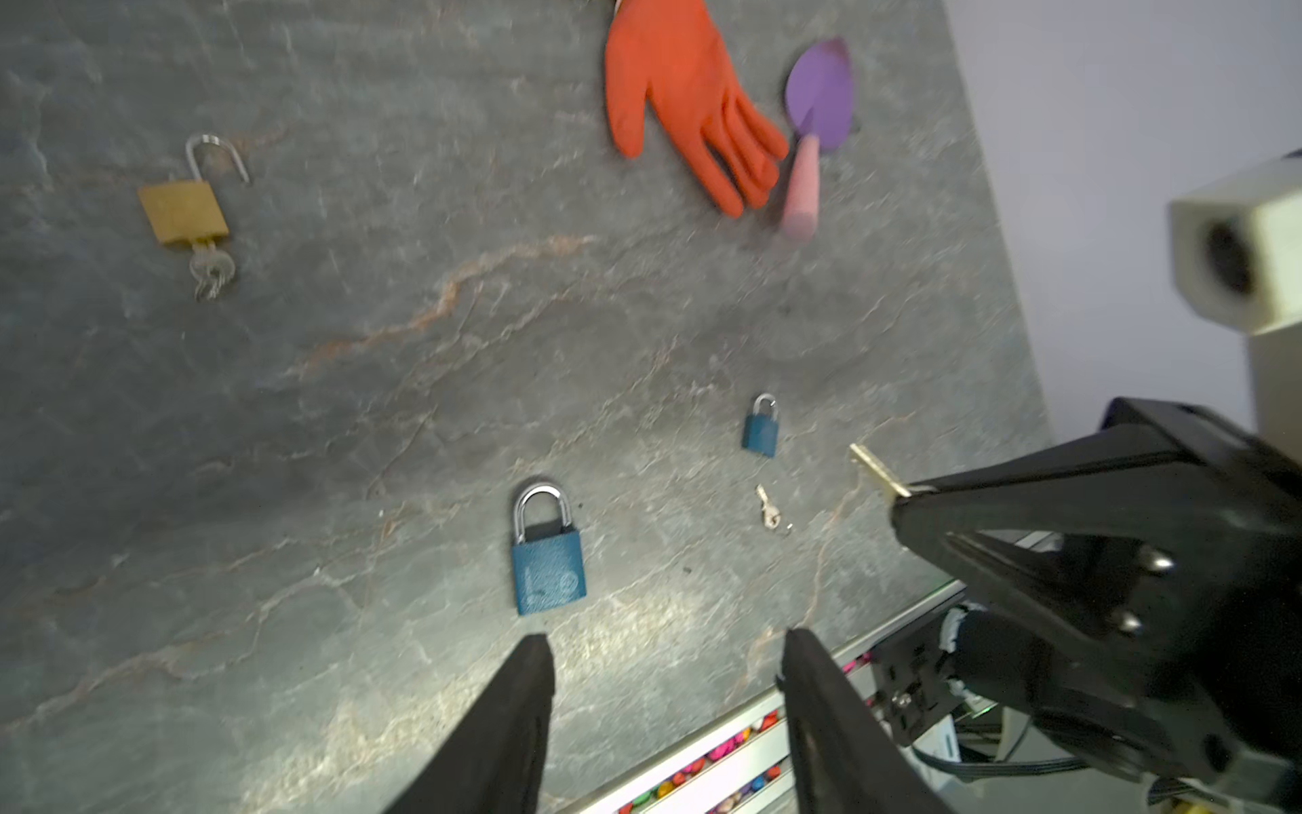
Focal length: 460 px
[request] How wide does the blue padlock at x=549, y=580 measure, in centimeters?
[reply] 3.6
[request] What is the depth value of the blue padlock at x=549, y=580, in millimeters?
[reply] 245
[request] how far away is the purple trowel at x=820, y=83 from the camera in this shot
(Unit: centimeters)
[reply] 40.6
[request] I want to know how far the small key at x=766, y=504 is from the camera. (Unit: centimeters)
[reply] 32.9
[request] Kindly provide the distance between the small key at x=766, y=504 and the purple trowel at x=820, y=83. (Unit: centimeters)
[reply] 34.8
